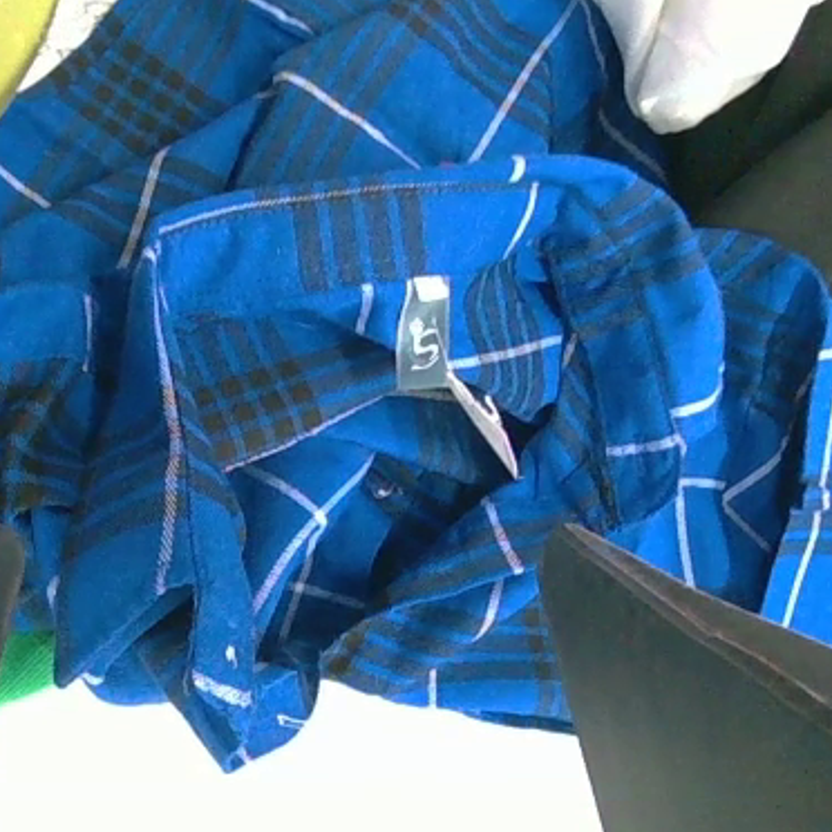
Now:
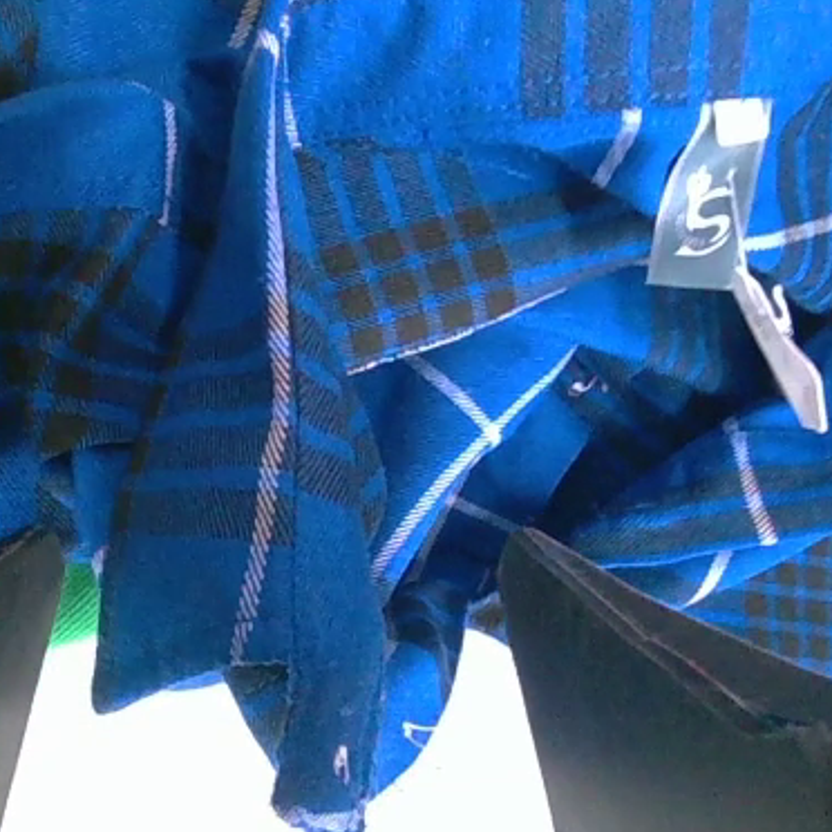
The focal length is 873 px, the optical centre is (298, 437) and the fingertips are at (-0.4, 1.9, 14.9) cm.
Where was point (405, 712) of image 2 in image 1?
[278, 707]
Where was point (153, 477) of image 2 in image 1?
[89, 518]
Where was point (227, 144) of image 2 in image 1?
[123, 318]
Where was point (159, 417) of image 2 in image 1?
[90, 488]
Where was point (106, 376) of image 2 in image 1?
[52, 464]
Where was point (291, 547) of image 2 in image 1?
[188, 519]
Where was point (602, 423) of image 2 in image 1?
[402, 515]
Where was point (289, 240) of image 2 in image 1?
[172, 360]
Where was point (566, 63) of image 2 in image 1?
[325, 260]
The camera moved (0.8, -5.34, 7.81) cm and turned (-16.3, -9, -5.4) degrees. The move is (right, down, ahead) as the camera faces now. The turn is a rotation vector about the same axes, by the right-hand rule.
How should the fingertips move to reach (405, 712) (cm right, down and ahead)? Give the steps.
Same point in image 1: (278, 707)
Lens distortion: small
Without the rotation = (278, 707) rotated by (16.3, 9, 5.4) degrees = (401, 455)
Shift in y = 455 − 712 = -257 px
Pixels from centre = 455 − 437 = 18 px
Depth = (focal length × move down − pixels from centre × move ahead) ÷ shift = (873 × (-5.34) − 18 × 7.81) ÷ (-257) = (-4661.82 − 140.58) ÷ (-257) = -4802.4 ÷ (-257) = 18.7 cm
Right of the camera = (x − centre x) × depth ÷ focal length = (405 − 298) × 18.7 ÷ 873 = 2.3 cm
Down from the camera = (y − centre y) × depth ÷ focal length = (712 − 437) × 18.7 ÷ 873 = 5.9 cm
From the fingertips = (right, down, depth) − fingertips = (2.3, 5.9, 18.7) − (-0.4, 1.9, 14.9) = (2.7, 4.0, 3.8) cm
If I closed now, would that point be between the fingertips? no
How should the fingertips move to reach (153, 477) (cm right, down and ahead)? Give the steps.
Same point in image 1: (89, 518)
Lens distortion: small
Without the rotation = (89, 518) rotated by (16.3, 9, 5.4) degrees = (233, 255)
Shift in y = 255 − 477 = -222 px
Pixels from centre = 255 − 437 = -182 px
Depth = (focal length × move down − pixels from centre × move ahead) ÷ shift = (873 × (-5.34) − (-182) × 7.81) ÷ (-222) = (-4661.82 − (-1421.42)) ÷ (-222) = -3240.4 ÷ (-222) = 14.6 cm
Right of the camera = (x − centre x) × depth ÷ focal length = (153 − 298) × 14.6 ÷ 873 = -2.4 cm
Down from the camera = (y − centre y) × depth ÷ focal length = (477 − 437) × 14.6 ÷ 873 = 0.7 cm
From the fingertips = (right, down, depth) − fingertips = (-2.4, 0.7, 14.6) − (-0.4, 1.9, 14.9) = (-2.0, -1.2, -0.3) cm
If I closed now, would that point be between the fingertips? maybe
